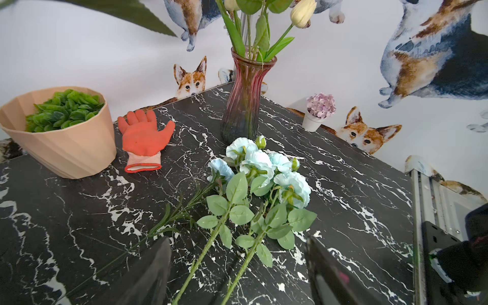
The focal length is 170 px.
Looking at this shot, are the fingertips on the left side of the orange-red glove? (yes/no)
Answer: no
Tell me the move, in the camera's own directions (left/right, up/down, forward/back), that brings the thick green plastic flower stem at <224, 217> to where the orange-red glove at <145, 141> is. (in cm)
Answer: left: 19.2 centimeters, then up: 12.0 centimeters, then forward: 11.6 centimeters
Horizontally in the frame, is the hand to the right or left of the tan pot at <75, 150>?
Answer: right
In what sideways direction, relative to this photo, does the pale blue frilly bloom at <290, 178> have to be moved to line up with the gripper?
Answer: left
